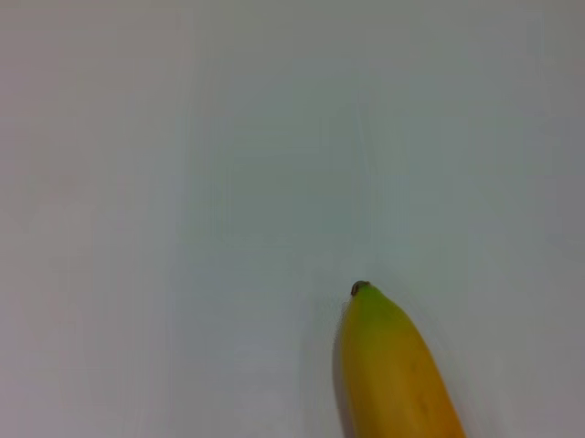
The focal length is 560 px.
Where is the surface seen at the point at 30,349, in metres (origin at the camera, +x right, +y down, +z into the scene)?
(-0.108, 0.054, 0.237)

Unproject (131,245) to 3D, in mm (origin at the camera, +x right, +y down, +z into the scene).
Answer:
(-74, 11, 267)

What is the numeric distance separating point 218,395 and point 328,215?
105 mm

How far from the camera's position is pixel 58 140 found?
298mm

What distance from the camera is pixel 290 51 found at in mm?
345

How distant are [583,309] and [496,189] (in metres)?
0.075

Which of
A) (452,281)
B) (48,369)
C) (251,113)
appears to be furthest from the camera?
(251,113)

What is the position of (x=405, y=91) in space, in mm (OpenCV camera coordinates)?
(71, -78, 335)

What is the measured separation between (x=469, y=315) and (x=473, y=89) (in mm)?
149

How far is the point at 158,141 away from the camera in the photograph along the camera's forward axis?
0.993ft

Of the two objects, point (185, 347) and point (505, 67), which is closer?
point (185, 347)

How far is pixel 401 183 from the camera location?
300 millimetres

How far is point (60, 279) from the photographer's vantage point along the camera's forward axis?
0.255m

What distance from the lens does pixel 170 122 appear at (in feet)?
1.016

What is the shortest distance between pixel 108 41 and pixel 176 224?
0.136 metres

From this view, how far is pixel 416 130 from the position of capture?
319 millimetres

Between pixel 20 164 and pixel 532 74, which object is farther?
pixel 532 74

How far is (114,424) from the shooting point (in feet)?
0.733

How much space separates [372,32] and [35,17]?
0.685 ft

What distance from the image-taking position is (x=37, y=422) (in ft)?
0.728

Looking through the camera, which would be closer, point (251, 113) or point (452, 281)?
point (452, 281)

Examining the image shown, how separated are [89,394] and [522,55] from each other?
0.318m

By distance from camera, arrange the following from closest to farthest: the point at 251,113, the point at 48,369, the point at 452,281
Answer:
the point at 48,369
the point at 452,281
the point at 251,113
